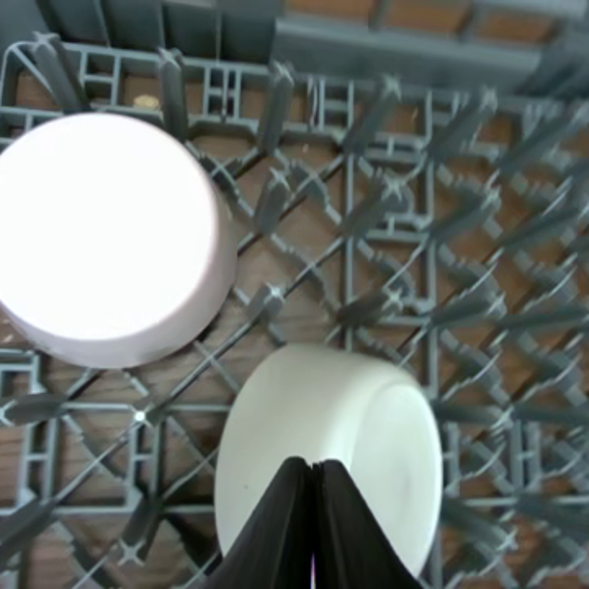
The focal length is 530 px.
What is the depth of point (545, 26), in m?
0.300
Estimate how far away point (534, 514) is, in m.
0.294
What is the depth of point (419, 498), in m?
0.228
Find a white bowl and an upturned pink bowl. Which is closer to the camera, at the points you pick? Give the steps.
White bowl: pixel (332, 442), depth ≈ 19.0 cm
Upturned pink bowl: pixel (100, 234), depth ≈ 21.4 cm
Depths: 19.0 < 21.4
Closer to the camera: white bowl
